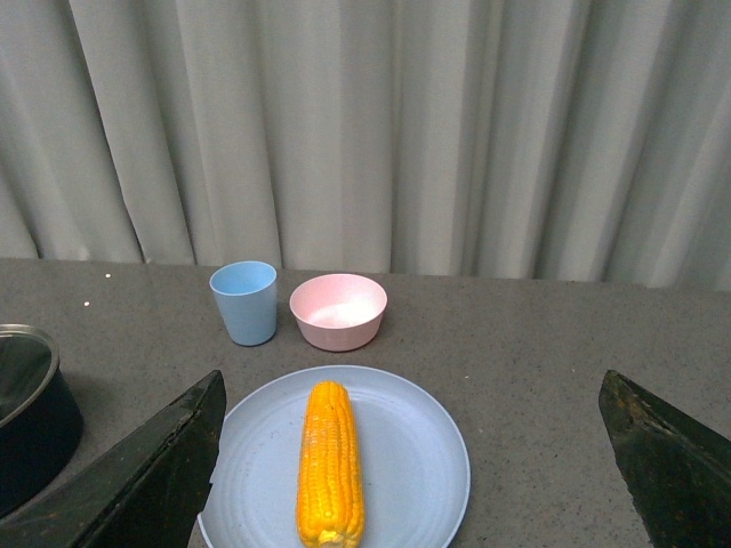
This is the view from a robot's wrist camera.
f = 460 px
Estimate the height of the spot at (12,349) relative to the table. Around 73 millimetres.
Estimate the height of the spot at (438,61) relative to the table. Around 301 millimetres.
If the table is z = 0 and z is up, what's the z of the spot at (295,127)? Around 221 millimetres.
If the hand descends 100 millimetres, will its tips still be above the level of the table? Yes.
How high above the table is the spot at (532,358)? Around 0 millimetres.
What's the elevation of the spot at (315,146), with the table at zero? Around 196 millimetres.
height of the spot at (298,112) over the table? Around 239 millimetres.
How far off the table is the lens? Around 352 millimetres.
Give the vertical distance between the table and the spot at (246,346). Around 0 millimetres.
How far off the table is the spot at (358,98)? Around 259 millimetres.
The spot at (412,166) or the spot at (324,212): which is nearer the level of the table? The spot at (324,212).
